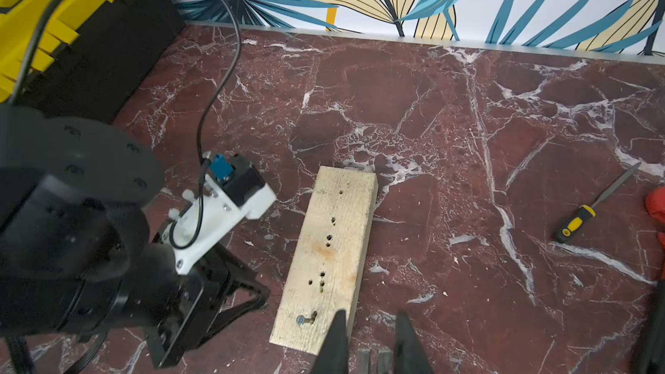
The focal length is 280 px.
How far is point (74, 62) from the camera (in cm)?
43.4
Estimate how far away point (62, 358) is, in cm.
34.1
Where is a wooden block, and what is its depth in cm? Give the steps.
Location: (325, 274)
Edge pixels: (295, 250), (362, 269)
Span in pixels = sqrt((362 - 295)^2 + (269 - 250)^2) = 70 px
Actual span: about 8.4 cm
Depth = focal length * actual span / span in pixels = 280 * 8.4 / 70 = 33.6 cm
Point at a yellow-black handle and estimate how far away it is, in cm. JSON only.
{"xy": [585, 212], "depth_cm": 34.9}
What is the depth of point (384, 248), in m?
0.36
